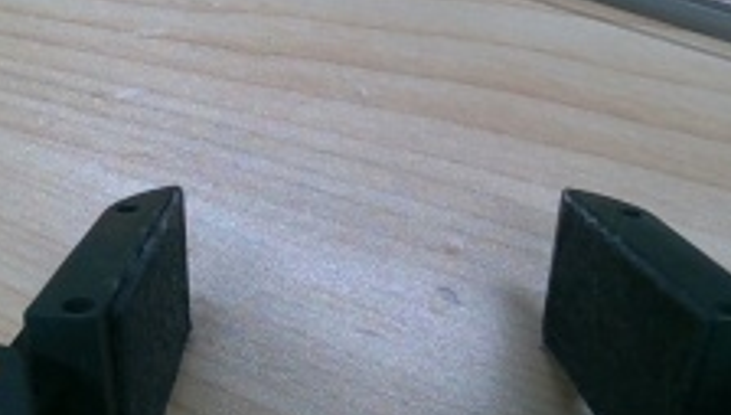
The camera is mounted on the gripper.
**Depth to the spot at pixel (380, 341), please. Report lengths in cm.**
About 10.6 cm.

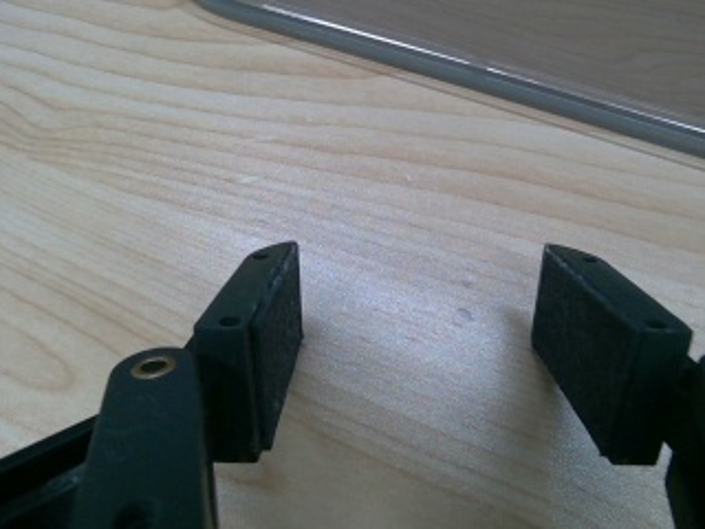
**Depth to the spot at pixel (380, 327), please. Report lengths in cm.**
About 10.8 cm.

